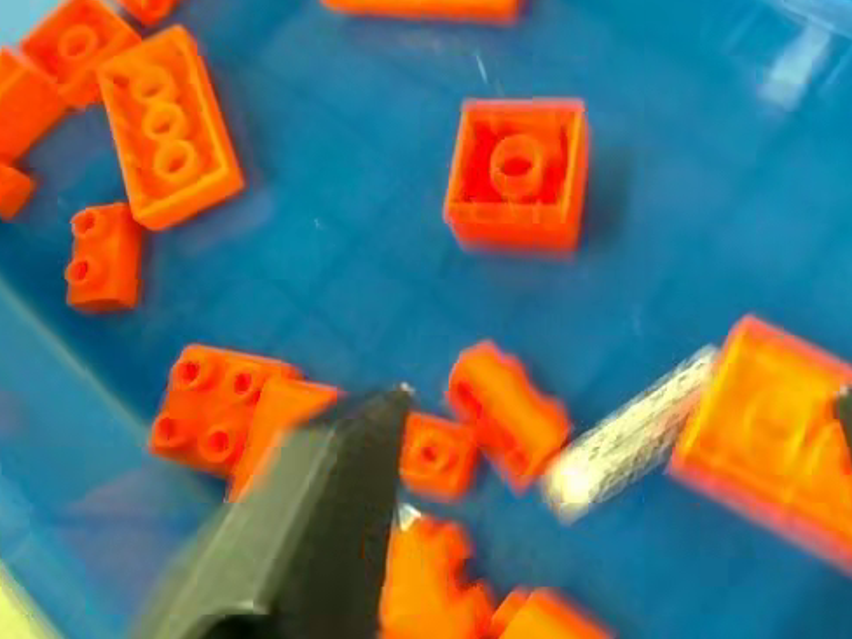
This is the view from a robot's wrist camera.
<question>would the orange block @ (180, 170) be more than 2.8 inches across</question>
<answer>no</answer>
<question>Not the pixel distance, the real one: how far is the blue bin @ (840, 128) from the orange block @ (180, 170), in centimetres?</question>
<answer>17.5</answer>
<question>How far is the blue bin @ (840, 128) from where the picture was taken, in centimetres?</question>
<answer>16.8</answer>
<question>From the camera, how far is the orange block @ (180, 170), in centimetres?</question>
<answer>19.1</answer>
